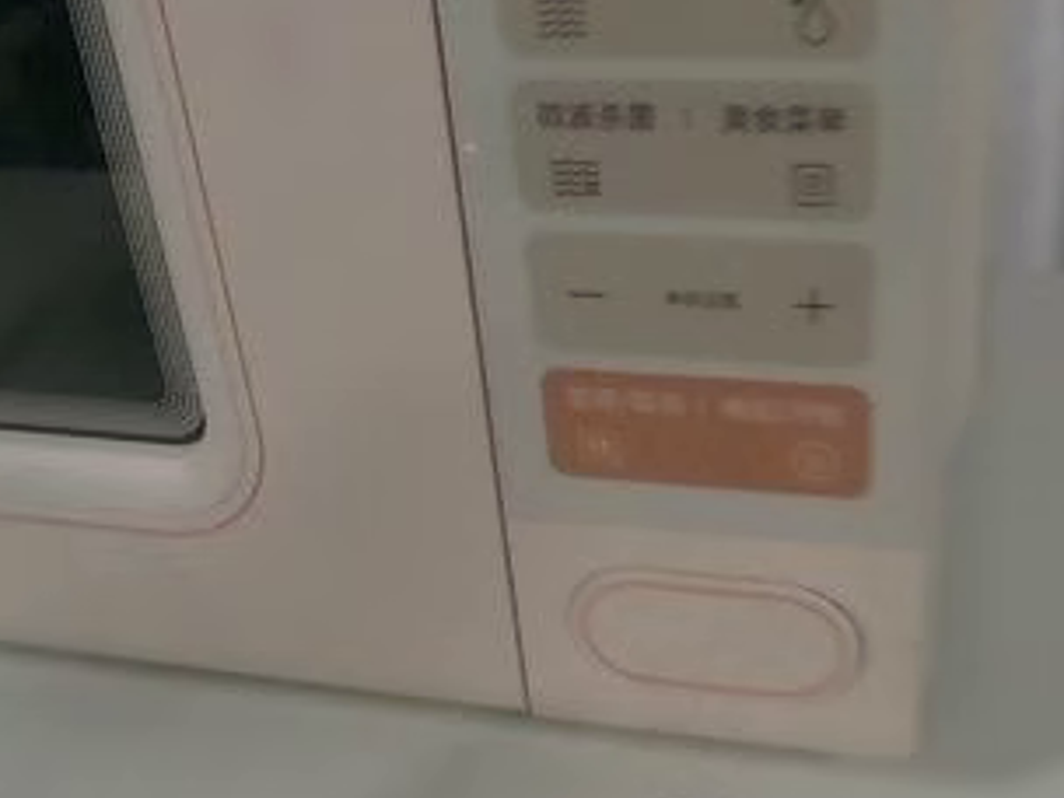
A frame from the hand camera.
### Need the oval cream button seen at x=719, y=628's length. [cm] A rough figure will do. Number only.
6

